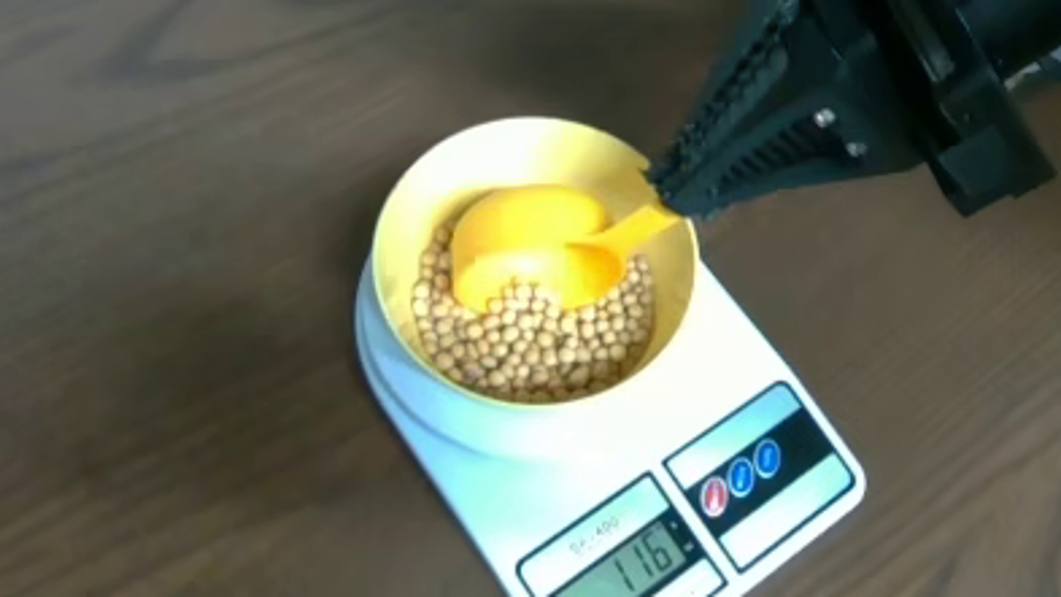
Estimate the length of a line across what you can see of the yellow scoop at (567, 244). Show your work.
Real size ≈ 7.0 cm
Edges: (451, 248), (640, 243)
Apparent size = √((640 - 451)² + (248 - 243)²) = 189 px
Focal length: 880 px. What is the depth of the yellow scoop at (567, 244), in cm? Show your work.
Distance from the camera = focal length · real size / apparent size = 880 · 7.0 / 189 = 32.6 cm
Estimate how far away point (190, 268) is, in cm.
39.4
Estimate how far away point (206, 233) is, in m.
0.401
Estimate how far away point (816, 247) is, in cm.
43.5
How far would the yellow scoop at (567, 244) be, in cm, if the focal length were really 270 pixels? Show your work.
Distance from the camera = focal length · real size / apparent size = 270 · 7.0 / 189 = 10.0 cm
